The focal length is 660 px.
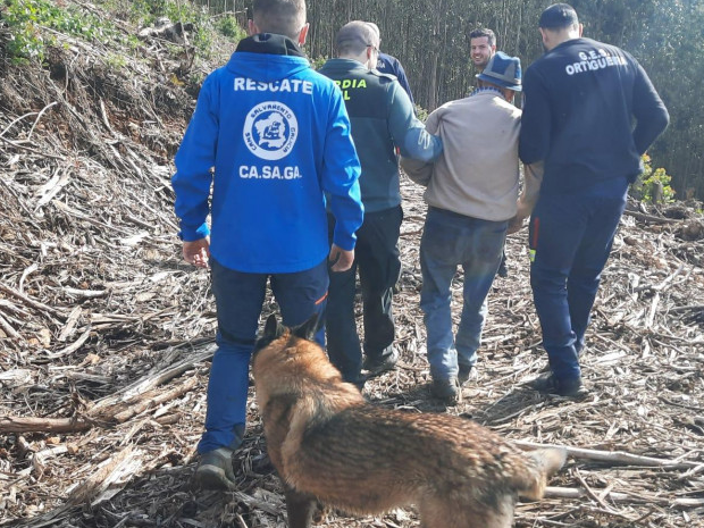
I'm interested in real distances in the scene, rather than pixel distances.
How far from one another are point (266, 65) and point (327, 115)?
36cm

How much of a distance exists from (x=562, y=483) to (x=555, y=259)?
143 centimetres

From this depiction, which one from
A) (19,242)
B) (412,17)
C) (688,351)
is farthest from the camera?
(412,17)

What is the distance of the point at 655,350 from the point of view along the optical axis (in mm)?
5045

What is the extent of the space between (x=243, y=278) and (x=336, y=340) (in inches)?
44.2

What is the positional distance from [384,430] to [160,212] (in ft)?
18.9

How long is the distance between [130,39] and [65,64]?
6.10 ft

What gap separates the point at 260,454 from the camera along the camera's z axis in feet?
12.0

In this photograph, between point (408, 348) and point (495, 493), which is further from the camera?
point (408, 348)

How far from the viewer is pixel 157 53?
10.2 metres

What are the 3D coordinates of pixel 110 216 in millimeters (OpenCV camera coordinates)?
(-2488, -495, 7072)

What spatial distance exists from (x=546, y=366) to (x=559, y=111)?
1877 mm

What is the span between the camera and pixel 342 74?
157 inches

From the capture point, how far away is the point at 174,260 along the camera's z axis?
22.2ft

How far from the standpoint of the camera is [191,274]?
645cm

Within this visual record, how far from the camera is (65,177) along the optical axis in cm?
698

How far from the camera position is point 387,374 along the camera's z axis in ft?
15.5

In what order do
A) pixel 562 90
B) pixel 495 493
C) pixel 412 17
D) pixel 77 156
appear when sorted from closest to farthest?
pixel 495 493 → pixel 562 90 → pixel 77 156 → pixel 412 17

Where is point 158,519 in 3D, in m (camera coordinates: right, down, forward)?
(-0.89, 1.19, 3.16)

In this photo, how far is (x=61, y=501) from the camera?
3.31 metres

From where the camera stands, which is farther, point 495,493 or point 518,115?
point 518,115

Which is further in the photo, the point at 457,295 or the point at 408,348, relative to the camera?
the point at 457,295

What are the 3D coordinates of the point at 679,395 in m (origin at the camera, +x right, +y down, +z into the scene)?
(2.23, 0.90, 4.31)
